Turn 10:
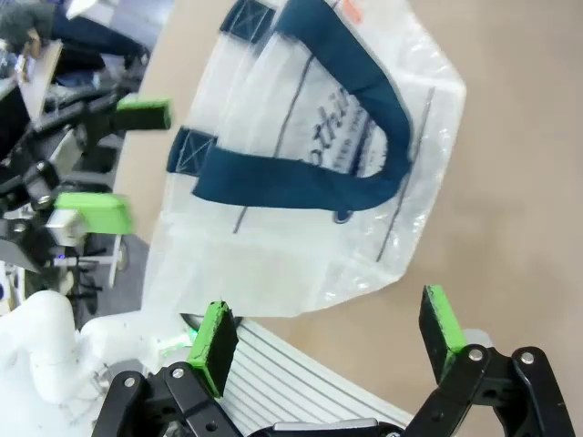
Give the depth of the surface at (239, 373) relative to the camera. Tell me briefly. 715 mm.
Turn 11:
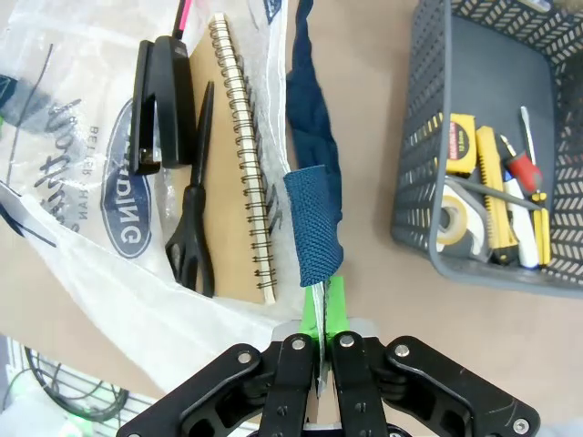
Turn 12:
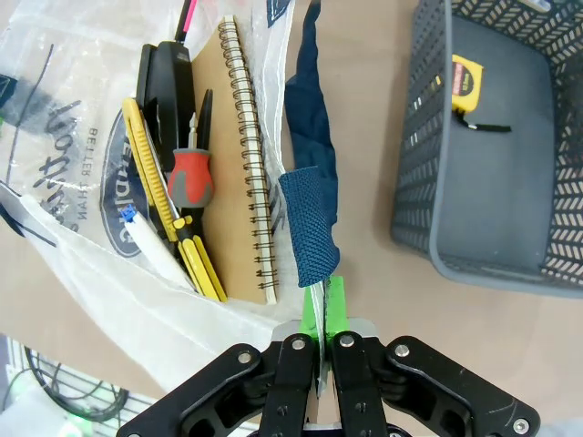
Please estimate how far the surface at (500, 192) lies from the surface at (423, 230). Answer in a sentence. It comes to 184 mm.
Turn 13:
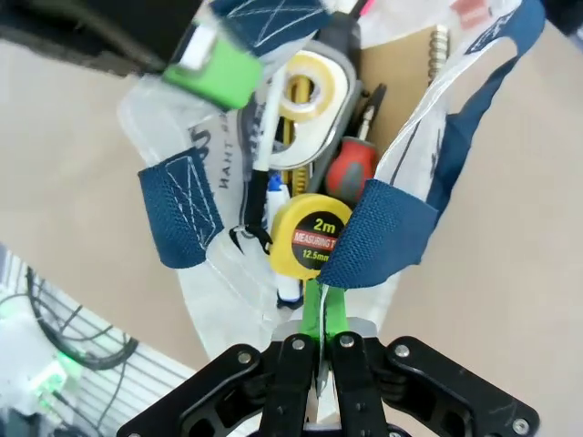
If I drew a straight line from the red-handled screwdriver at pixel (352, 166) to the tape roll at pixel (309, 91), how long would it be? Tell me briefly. Around 70 mm.
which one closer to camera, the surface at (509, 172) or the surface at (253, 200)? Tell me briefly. The surface at (253, 200).
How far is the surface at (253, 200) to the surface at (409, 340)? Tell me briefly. About 157 mm, straight-line.
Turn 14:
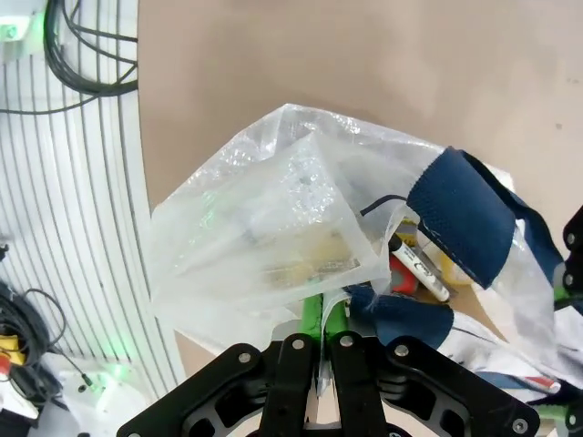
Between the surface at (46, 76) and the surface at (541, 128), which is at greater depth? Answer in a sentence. I think the surface at (46, 76).
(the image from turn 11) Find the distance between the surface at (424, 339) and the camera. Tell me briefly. 325 mm.
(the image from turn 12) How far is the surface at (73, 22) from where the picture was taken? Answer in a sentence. It's 321 mm away.
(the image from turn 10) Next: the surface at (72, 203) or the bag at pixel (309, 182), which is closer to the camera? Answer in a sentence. The surface at (72, 203) is the nearer one.
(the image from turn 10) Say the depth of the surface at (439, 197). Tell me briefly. Somewhere near 349 mm.
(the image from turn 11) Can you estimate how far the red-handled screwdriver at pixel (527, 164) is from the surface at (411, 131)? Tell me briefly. Roughly 159 mm in a straight line.
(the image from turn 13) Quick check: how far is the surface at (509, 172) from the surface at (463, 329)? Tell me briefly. About 189 mm, straight-line.
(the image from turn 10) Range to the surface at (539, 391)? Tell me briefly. Maybe 63 mm.
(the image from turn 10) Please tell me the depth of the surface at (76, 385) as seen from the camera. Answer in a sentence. It's 550 mm away.
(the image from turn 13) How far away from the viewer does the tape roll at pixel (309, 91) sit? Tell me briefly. Estimated at 243 mm.
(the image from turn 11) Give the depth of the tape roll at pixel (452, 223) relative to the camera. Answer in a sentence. It's about 321 mm away.
